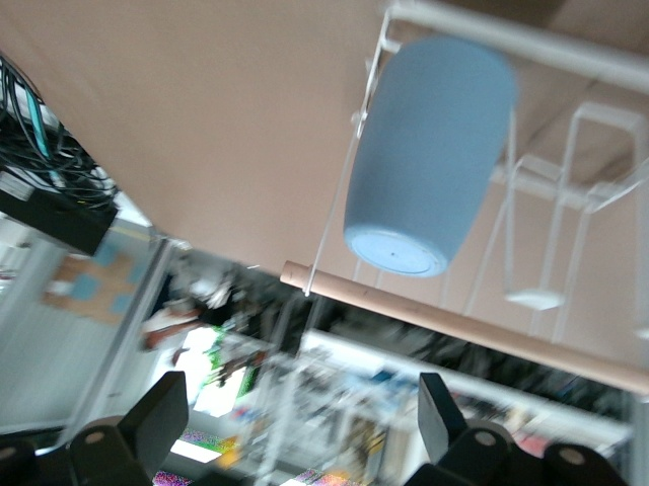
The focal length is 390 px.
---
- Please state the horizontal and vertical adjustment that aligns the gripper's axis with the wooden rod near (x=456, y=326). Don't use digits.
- right nine centimetres and up one centimetre
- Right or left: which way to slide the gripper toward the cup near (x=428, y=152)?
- right
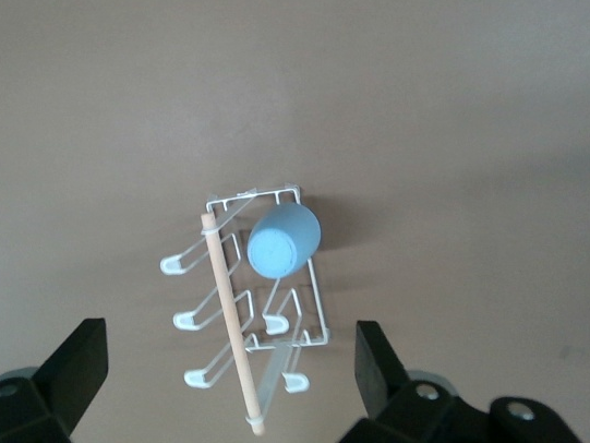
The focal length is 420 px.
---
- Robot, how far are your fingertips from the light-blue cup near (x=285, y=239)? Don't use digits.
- twenty-six centimetres
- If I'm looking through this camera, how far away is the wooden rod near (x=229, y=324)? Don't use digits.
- forty-four centimetres
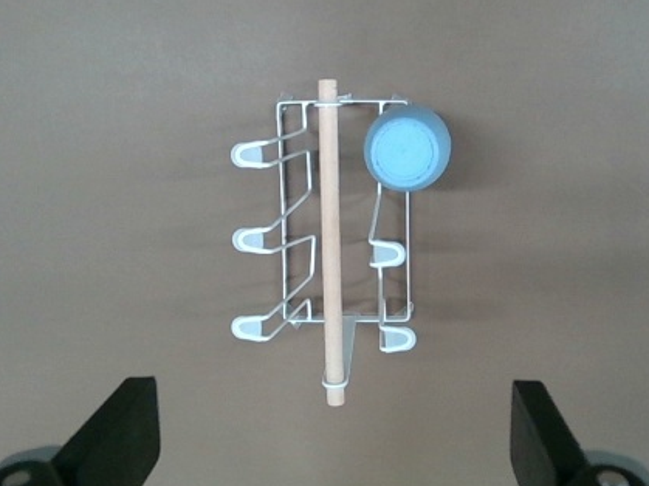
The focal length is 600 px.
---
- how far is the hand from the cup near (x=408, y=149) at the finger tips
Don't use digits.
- thirty centimetres
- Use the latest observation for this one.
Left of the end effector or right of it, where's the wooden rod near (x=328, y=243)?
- left
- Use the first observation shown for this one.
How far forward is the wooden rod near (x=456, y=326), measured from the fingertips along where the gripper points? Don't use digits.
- seven centimetres
